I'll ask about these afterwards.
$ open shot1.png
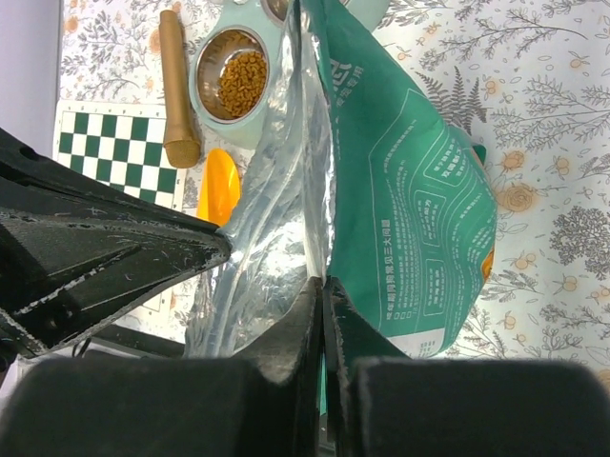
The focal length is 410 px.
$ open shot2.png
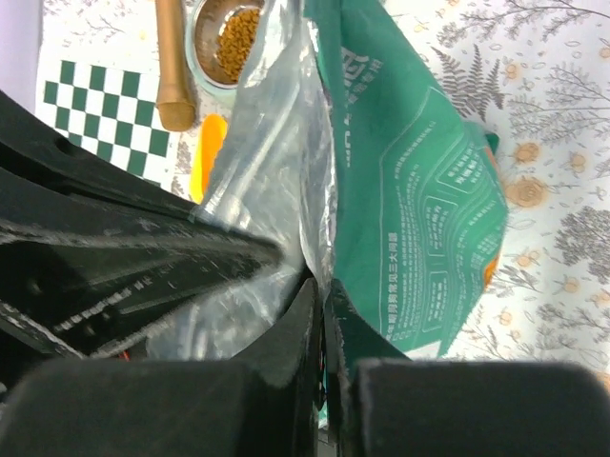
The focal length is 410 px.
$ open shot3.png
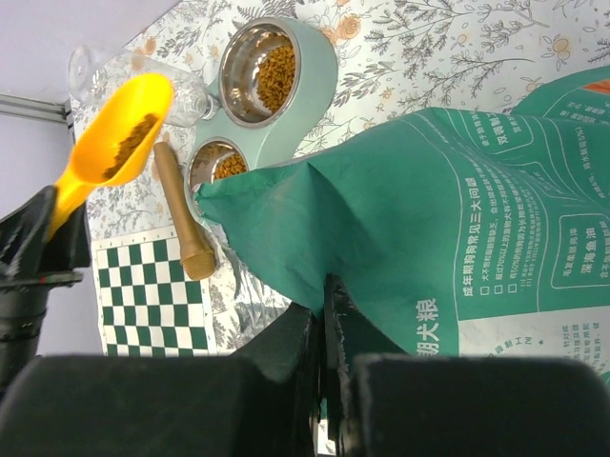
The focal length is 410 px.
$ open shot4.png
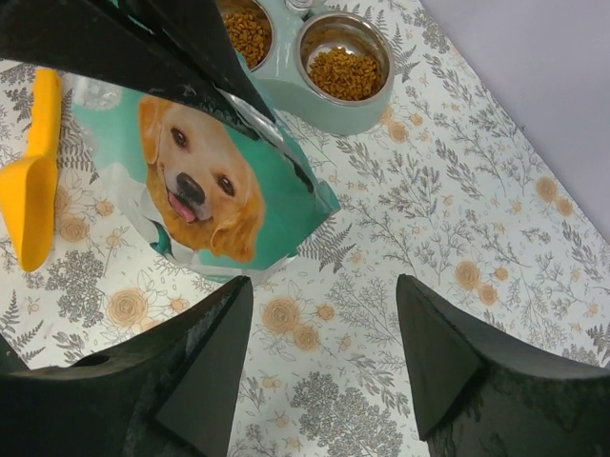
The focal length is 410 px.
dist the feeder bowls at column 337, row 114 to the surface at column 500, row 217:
285 millimetres
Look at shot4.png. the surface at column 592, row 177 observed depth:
586 millimetres
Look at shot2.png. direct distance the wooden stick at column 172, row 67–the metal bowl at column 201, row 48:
58 millimetres
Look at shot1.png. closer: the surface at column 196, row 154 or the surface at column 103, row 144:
The surface at column 196, row 154
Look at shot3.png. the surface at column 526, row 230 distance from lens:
153 millimetres
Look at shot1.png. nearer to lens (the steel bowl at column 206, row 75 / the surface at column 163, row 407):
The surface at column 163, row 407
